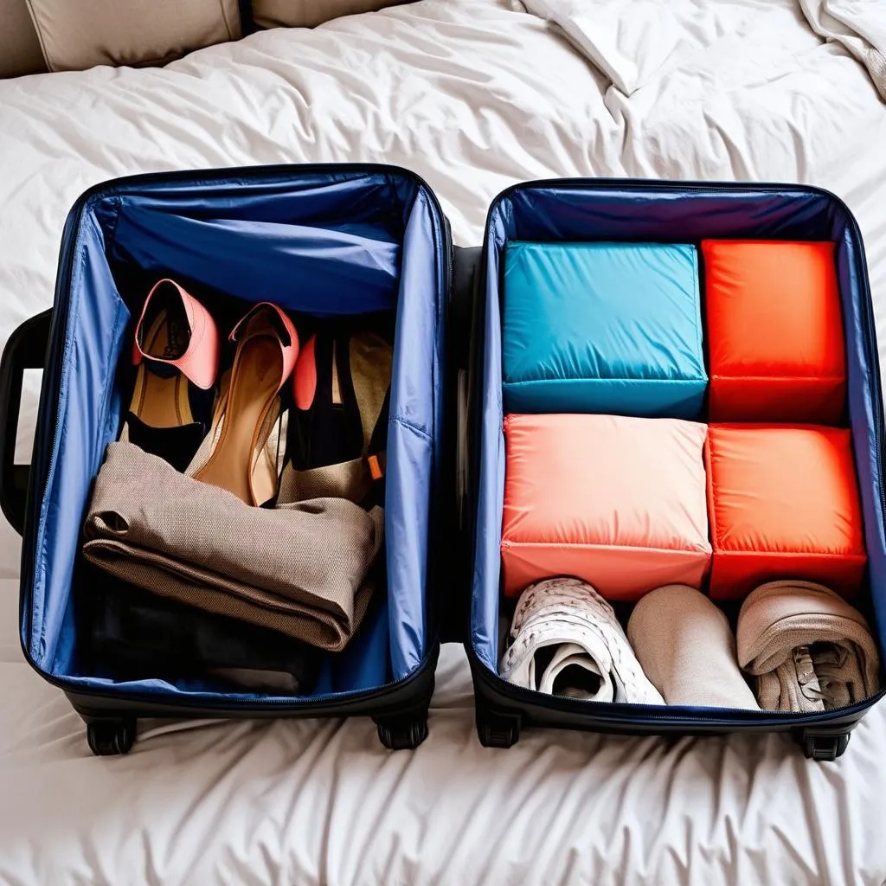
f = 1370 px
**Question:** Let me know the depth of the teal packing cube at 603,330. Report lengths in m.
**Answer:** 1.405

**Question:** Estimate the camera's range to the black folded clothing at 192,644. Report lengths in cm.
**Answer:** 129.8

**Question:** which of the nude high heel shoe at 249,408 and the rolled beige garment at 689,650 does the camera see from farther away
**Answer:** nude high heel shoe

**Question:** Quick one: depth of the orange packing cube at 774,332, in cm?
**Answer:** 139.1

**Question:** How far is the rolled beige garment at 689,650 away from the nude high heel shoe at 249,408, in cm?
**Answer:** 54.2

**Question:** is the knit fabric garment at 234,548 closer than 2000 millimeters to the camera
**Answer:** Yep

